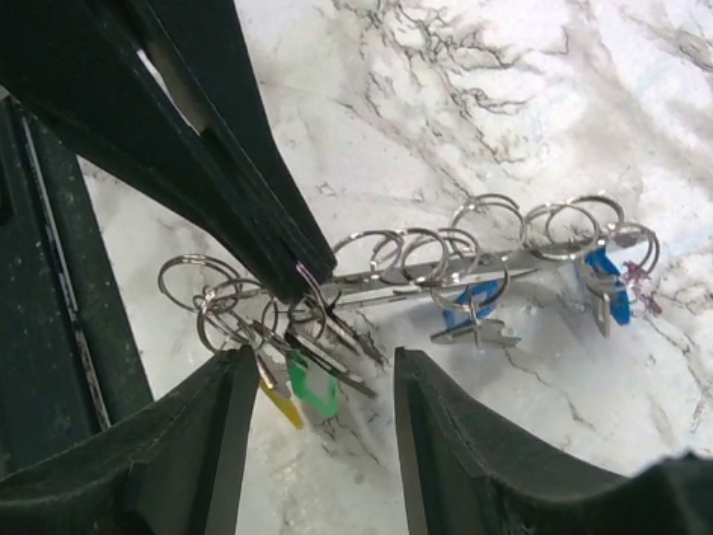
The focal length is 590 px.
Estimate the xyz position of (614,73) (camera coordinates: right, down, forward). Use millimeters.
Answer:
(122, -92, 285)

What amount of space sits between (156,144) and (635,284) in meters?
0.203

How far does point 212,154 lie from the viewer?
0.127 m

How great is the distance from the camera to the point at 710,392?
0.727ft

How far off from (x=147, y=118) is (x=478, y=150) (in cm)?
20.0

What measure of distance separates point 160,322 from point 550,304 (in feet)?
0.579

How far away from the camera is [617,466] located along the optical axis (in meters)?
0.217

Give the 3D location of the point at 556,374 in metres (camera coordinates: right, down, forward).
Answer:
(0.079, 0.042, 0.235)

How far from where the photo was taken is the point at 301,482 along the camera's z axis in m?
0.236

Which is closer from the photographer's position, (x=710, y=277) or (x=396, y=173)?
(x=710, y=277)

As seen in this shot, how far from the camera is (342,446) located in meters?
0.239

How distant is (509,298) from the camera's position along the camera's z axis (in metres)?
0.251

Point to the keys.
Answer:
[308, 383]

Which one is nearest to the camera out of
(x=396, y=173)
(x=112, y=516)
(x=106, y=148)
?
(x=112, y=516)

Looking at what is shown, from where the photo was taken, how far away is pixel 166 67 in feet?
0.374

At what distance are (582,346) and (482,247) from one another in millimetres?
59

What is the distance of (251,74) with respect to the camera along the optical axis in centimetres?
11.9

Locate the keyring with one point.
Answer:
[218,307]

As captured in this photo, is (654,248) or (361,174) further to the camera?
(361,174)
